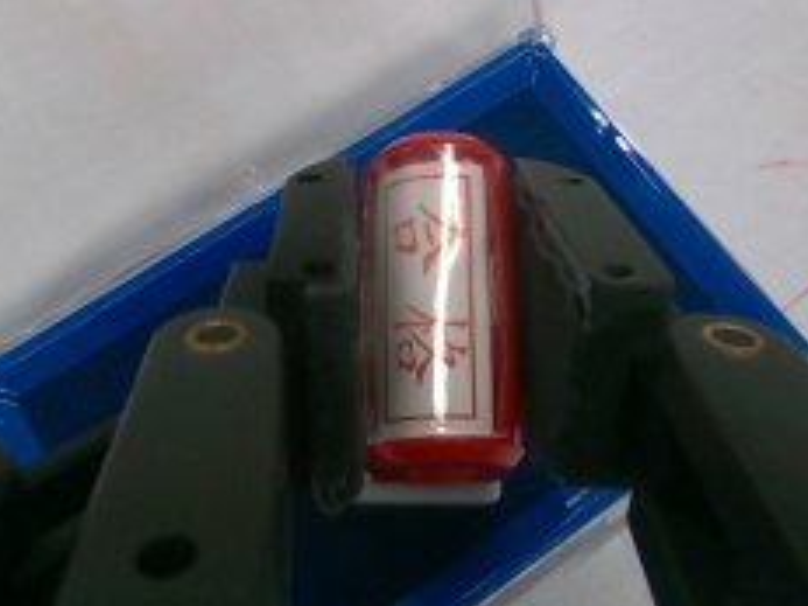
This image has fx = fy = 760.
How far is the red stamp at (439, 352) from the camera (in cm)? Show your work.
Physical span ≈ 4.9 cm
Opposite edges: (433, 134), (444, 487)
Span in pixels = √((444 - 433)² + (487 - 134)²) = 353 px
Depth = focal length × physical span / span in pixels = 760 × 4.9 / 353 = 10.5 cm
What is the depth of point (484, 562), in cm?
12.6
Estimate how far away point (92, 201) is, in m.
0.167
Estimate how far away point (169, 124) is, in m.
0.173
